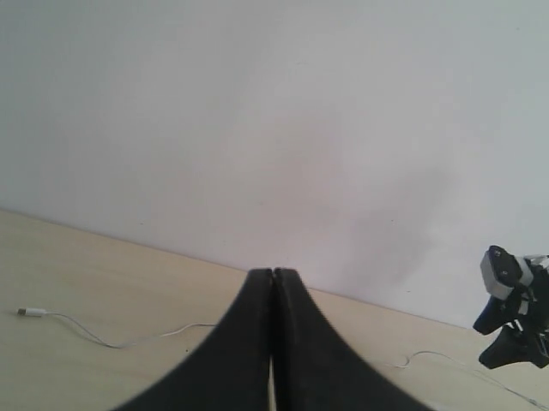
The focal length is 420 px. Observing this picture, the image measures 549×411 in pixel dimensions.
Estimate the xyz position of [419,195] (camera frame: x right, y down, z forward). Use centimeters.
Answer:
(24.8, 1.6, 71.9)

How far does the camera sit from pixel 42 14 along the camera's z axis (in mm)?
559

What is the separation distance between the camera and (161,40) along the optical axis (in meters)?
0.58

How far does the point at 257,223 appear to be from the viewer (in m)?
0.70

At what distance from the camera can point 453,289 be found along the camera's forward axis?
2.657 feet

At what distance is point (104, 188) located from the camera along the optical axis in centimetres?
65.0

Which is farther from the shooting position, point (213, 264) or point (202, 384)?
point (213, 264)

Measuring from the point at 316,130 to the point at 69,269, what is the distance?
402 millimetres

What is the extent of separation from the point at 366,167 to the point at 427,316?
342 mm

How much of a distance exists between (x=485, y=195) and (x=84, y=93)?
0.66m

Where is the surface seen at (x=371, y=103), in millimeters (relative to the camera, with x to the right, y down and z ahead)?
(152, -128, 651)

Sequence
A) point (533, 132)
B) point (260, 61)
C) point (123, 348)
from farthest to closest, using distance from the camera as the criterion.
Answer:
point (533, 132)
point (260, 61)
point (123, 348)

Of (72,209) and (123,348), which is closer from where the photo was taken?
(123,348)

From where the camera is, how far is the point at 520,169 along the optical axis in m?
0.73

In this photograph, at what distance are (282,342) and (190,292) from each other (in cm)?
55.2

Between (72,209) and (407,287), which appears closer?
(72,209)

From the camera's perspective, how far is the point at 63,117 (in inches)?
23.88

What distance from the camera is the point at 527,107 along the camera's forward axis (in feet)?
2.25

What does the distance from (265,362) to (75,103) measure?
61.5 cm

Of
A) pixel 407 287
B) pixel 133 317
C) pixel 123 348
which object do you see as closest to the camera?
pixel 123 348

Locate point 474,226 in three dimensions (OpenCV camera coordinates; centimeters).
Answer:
(36.0, 7.2, 76.0)

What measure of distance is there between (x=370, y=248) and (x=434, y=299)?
0.609ft

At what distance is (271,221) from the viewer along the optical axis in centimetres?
70.2
